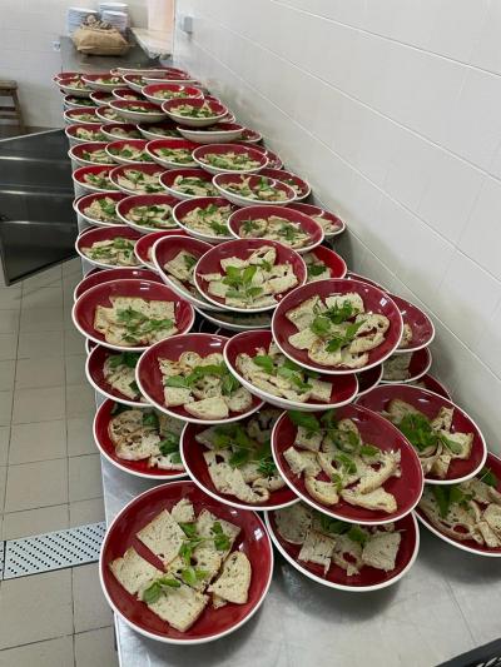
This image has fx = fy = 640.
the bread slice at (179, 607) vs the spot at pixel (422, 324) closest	The bread slice at (179, 607)
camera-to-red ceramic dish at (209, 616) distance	821 millimetres
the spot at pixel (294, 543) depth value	896 millimetres
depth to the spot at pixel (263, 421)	1017 millimetres
